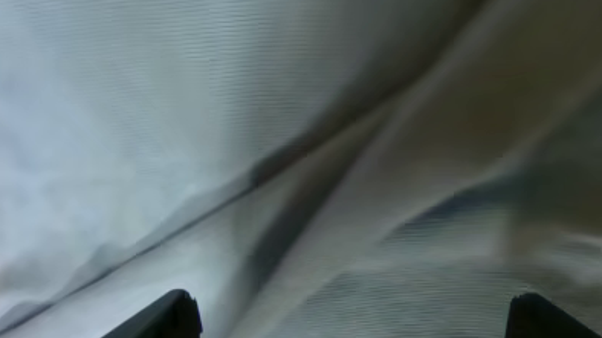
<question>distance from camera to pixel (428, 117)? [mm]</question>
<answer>100</answer>
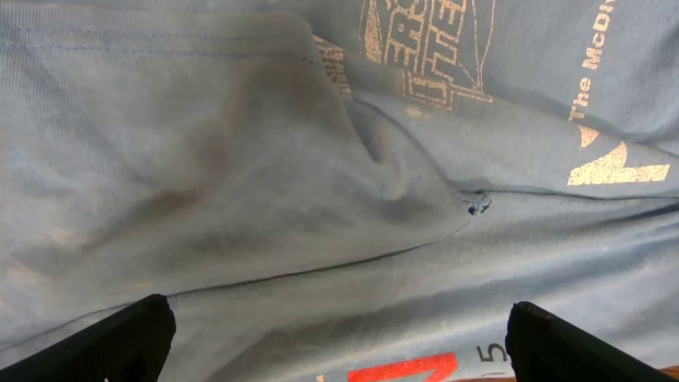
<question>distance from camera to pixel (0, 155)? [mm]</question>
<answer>152</answer>
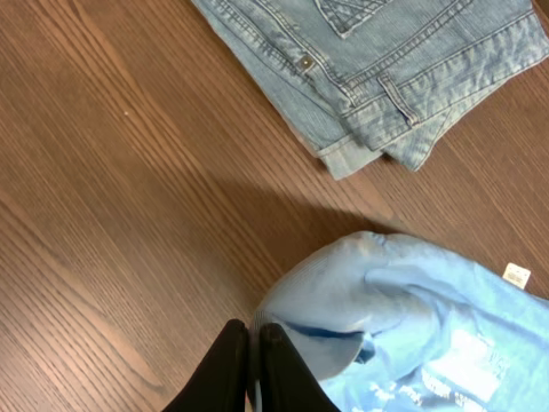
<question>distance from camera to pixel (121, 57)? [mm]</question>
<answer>352</answer>
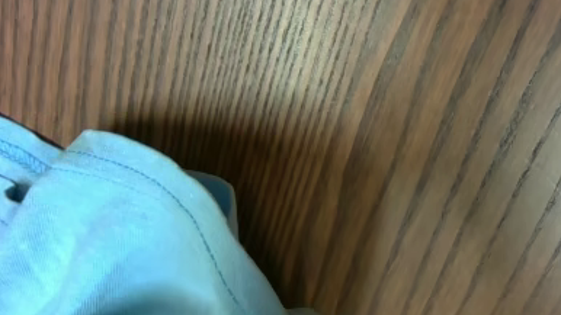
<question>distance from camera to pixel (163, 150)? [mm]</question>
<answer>174</answer>
